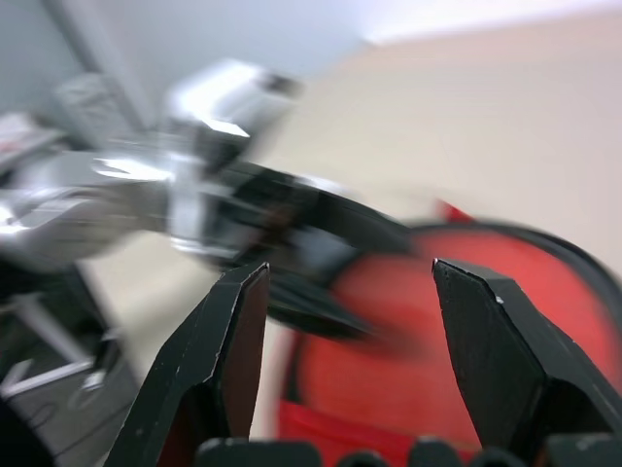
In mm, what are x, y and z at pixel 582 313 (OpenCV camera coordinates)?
(132, 38, 179)

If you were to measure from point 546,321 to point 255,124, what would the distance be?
13.6 centimetres

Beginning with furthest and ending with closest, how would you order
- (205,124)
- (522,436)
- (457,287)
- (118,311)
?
(118,311) > (205,124) > (457,287) > (522,436)

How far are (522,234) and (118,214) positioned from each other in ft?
0.808

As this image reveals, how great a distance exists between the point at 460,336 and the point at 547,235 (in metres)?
0.172

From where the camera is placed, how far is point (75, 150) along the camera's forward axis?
234mm

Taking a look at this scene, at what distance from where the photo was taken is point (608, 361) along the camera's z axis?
0.157 meters

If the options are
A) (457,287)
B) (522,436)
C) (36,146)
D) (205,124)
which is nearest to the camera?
(522,436)

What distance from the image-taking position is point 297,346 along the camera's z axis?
0.709 ft

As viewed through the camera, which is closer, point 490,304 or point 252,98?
point 490,304

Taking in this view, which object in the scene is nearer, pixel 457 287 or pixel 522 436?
pixel 522 436

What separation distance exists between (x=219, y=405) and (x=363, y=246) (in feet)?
0.485

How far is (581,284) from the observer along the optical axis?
19.1cm

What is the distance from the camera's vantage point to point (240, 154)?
17.6cm

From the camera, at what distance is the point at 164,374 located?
6.2 cm

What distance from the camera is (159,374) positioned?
6.2cm

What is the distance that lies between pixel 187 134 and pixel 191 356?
124 mm

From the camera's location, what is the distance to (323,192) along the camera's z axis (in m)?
0.203

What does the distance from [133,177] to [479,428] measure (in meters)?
0.209

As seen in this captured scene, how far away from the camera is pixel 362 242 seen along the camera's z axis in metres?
0.200

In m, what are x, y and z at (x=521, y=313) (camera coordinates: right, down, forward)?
(0.040, 0.015, 0.070)

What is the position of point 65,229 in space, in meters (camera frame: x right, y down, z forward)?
(-0.142, -0.003, 0.225)
